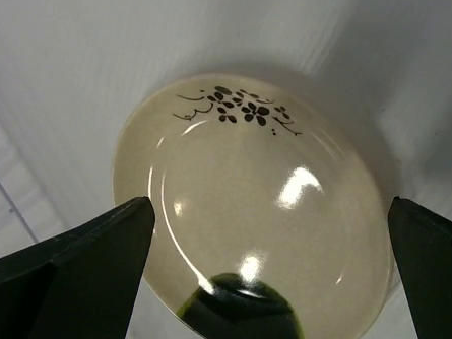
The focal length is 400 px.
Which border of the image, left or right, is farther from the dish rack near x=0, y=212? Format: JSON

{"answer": "right"}

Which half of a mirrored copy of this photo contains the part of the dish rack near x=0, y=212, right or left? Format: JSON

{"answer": "right"}

